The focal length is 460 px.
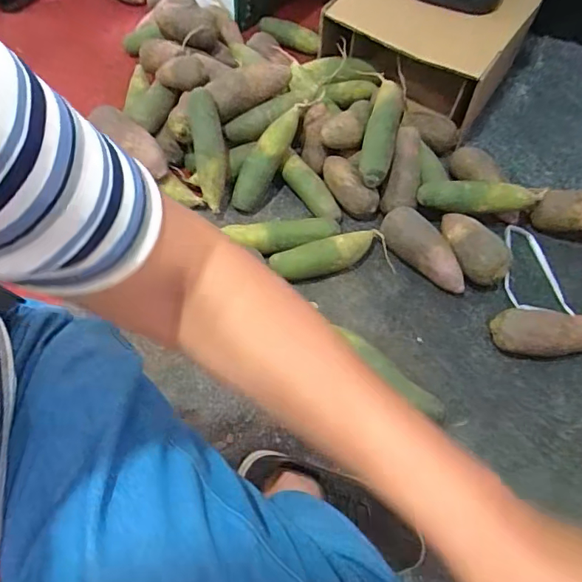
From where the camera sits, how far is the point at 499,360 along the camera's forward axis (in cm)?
72.3

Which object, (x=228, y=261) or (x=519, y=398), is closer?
(x=228, y=261)

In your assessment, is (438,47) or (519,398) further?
(438,47)

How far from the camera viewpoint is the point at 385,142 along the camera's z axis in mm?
825

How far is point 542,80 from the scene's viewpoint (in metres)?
0.988

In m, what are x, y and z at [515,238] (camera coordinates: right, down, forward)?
(0.404, -0.095, 0.831)

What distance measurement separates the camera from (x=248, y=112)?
844 millimetres

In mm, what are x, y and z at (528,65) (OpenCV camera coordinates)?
(514, -489, 1000)

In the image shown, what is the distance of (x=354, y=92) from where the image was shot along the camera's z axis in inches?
37.51

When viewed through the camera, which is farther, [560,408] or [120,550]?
[560,408]

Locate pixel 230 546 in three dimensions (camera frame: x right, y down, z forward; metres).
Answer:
(-0.031, 0.131, 0.236)

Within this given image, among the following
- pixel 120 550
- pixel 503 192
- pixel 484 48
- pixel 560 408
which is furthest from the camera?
pixel 484 48

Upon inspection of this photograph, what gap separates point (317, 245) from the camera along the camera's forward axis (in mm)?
775

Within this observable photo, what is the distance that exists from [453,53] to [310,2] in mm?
446

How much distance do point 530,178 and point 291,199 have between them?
0.478 meters

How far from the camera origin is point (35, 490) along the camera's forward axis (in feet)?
0.864

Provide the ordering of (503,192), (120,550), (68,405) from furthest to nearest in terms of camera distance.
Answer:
(503,192)
(68,405)
(120,550)

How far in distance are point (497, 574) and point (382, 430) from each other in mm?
73

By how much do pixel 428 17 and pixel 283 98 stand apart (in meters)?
0.368

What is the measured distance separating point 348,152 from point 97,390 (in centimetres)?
69.1

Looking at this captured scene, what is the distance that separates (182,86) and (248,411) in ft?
2.019

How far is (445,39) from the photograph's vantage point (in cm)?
98.7

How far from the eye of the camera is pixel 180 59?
0.852 m
